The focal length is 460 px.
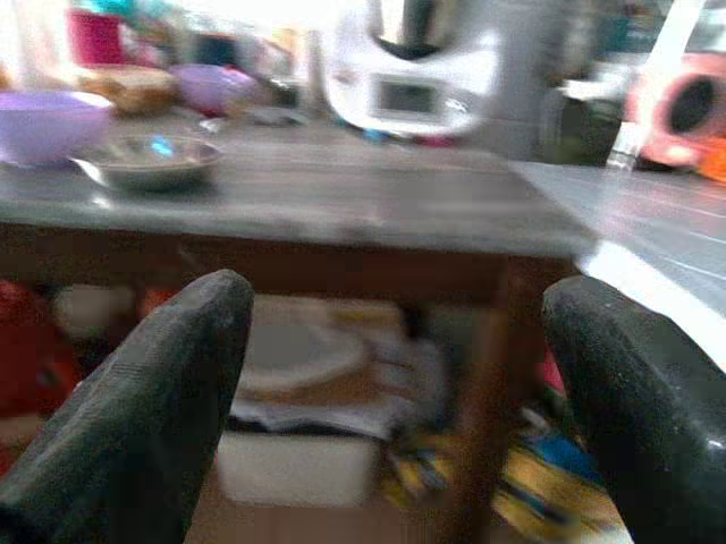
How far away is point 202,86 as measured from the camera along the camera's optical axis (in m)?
0.797

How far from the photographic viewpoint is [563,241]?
16.01 inches

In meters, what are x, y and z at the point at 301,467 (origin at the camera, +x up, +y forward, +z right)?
(-0.378, 0.852, -0.112)

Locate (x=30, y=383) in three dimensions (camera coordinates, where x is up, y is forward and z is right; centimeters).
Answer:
(-19.2, 73.9, -53.5)

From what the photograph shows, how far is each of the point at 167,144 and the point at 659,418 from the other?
520mm

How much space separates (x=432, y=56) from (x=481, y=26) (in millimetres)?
108

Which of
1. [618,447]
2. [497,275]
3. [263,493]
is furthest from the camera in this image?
[263,493]

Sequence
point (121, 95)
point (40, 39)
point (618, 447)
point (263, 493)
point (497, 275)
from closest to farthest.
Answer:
1. point (618, 447)
2. point (497, 275)
3. point (40, 39)
4. point (121, 95)
5. point (263, 493)

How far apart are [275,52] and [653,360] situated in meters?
0.969

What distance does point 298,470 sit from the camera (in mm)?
858

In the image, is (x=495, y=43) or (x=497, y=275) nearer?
(x=497, y=275)

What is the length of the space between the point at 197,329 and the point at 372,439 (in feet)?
2.649

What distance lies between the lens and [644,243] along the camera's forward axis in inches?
16.30

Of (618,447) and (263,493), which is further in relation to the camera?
(263,493)

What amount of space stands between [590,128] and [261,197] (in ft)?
2.198

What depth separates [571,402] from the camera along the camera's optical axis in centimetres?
8.8

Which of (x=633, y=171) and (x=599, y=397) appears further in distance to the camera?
(x=633, y=171)

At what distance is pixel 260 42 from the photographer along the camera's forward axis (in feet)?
2.977

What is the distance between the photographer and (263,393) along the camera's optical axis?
828mm

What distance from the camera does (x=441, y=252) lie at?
1.323ft

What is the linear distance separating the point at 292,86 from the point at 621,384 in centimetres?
90.2

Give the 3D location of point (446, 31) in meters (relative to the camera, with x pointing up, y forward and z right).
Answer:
(0.399, 0.778, 0.145)

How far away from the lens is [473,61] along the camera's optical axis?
2.513ft
